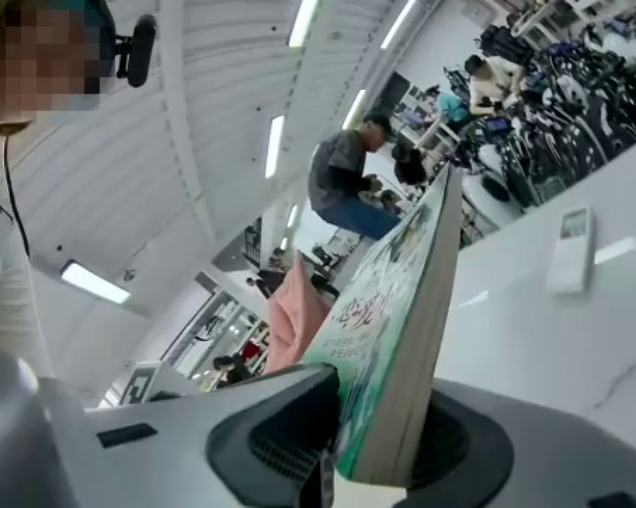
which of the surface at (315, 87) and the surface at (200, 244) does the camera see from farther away The surface at (200, 244)
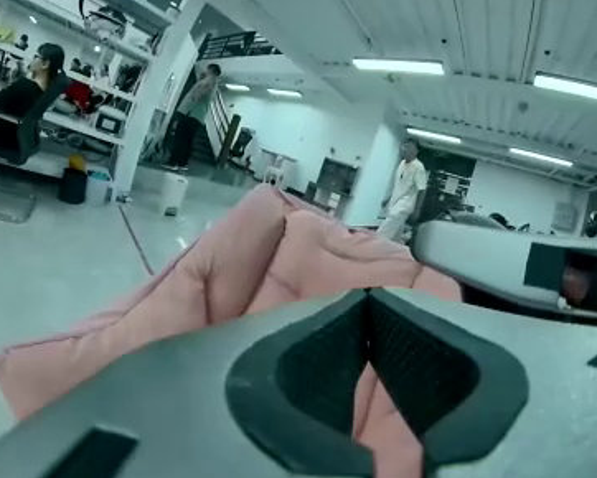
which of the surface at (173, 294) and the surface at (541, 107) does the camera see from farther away The surface at (541, 107)
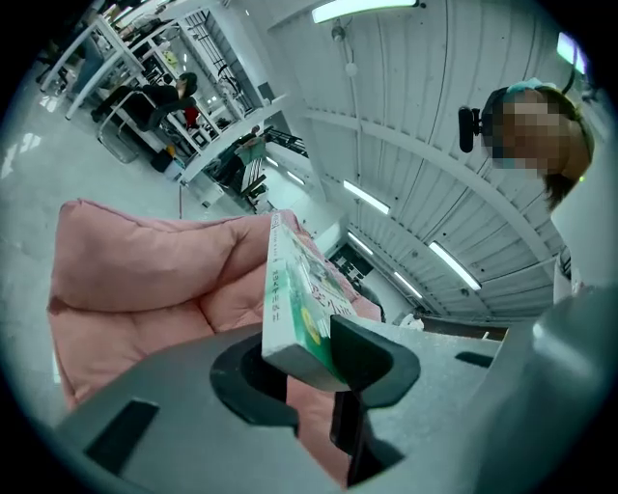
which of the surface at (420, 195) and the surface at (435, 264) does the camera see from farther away The surface at (435, 264)
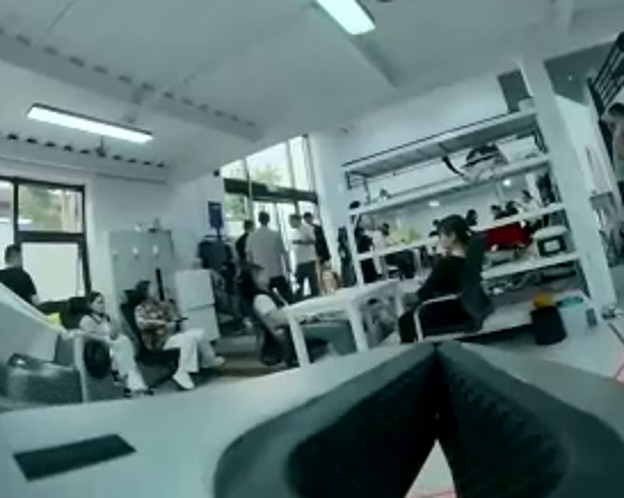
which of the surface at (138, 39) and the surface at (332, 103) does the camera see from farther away The surface at (332, 103)
